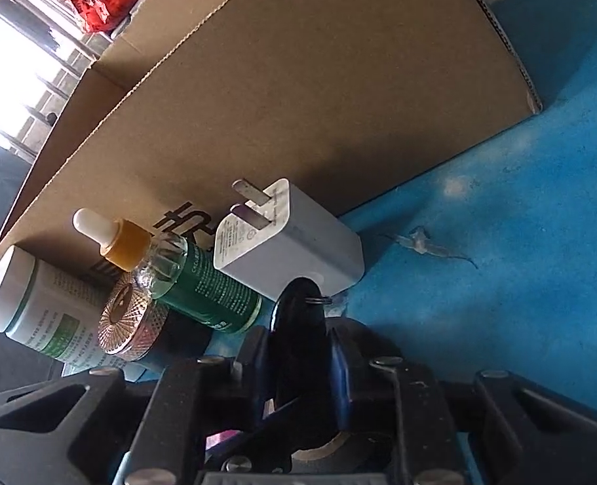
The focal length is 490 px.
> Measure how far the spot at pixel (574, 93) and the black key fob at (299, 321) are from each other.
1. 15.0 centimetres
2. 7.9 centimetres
1. 15.0 centimetres
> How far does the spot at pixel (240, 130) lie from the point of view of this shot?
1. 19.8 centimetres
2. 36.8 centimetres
1. 19.8 centimetres
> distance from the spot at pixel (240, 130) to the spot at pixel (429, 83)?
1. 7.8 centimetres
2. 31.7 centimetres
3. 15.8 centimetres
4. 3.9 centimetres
1. 7.8 centimetres
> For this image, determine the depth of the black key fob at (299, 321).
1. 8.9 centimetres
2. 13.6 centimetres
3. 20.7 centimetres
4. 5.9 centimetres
2. 13.6 centimetres
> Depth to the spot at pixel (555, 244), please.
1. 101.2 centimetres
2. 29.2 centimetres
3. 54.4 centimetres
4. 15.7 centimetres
4. 15.7 centimetres
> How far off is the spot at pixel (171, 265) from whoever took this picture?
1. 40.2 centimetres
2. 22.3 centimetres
2. 22.3 centimetres
